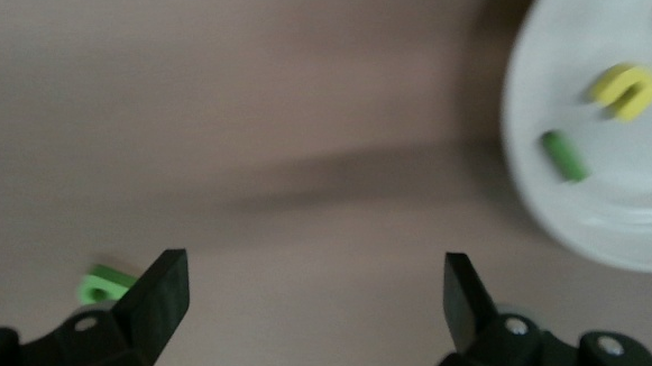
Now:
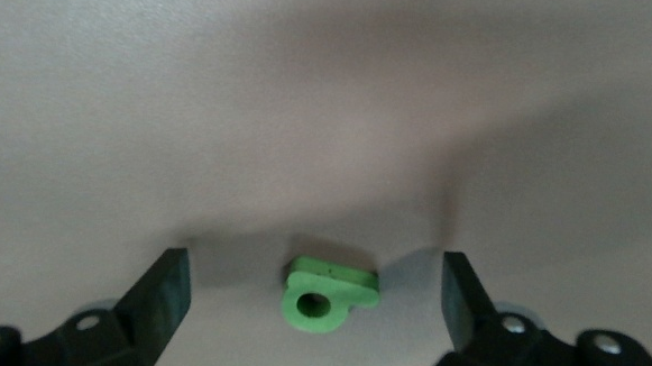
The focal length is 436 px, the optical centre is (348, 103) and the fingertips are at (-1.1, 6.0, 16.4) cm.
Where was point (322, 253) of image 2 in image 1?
[112, 264]
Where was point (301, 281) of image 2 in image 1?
[92, 280]
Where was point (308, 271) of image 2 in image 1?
[97, 275]
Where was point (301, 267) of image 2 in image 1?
[93, 272]
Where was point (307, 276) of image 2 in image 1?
[96, 278]
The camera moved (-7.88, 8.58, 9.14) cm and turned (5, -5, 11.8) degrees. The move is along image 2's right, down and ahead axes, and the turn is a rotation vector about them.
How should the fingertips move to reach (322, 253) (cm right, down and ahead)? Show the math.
In image 1: (112, 264)
Lens distortion: small
With the camera's turn undone = (112, 264) rotated by (-5, 5, -11.8) degrees = (192, 343)
Parallax in x = 192 - 322 = -130 px
Pixels from centre = 192 - 348 = -156 px
Depth = (focal length * move right - pixels from centre * move ahead) / parallax = (436 * (-7.88) - (-156) * 9.14) / (-130) = (-3435.68 - (-1425.84)) / (-130) = -2009.84 / (-130) = 15.5 cm
Right of the camera = (x - centre x) * depth / focal length = (322 - 348) * 15.5 / 436 = -0.9 cm
Down from the camera = (y - centre y) * depth / focal length = (253 - 103) * 15.5 / 436 = 5.3 cm
From the fingertips = (right, down, depth) - fingertips = (-0.9, 5.3, 15.5) - (-1.1, 6.0, 16.4) = (0.2, -0.7, -0.9) cm
Would the fingertips close on that exact spot? yes
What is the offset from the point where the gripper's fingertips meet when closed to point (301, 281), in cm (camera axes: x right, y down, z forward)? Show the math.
In image 1: (92, 280)
Lens distortion: small
With the camera's turn undone = (92, 280) rotated by (-5, 5, -11.8) degrees = (175, 363)
Parallax in x = 175 - 301 = -126 px
Pixels from centre = 175 - 348 = -173 px
Depth = (focal length * move right - pixels from centre * move ahead) / parallax = (436 * (-7.88) - (-173) * 9.14) / (-126) = (-3435.68 - (-1581.22)) / (-126) = -1854.46 / (-126) = 14.7 cm
Right of the camera = (x - centre x) * depth / focal length = (301 - 348) * 14.7 / 436 = -1.6 cm
Down from the camera = (y - centre y) * depth / focal length = (281 - 103) * 14.7 / 436 = 6.0 cm
From the fingertips = (right, down, depth) - fingertips = (-1.6, 6.0, 14.7) - (-1.1, 6.0, 16.4) = (-0.5, 0.0, -1.7) cm
Would the fingertips close on that exact spot? yes
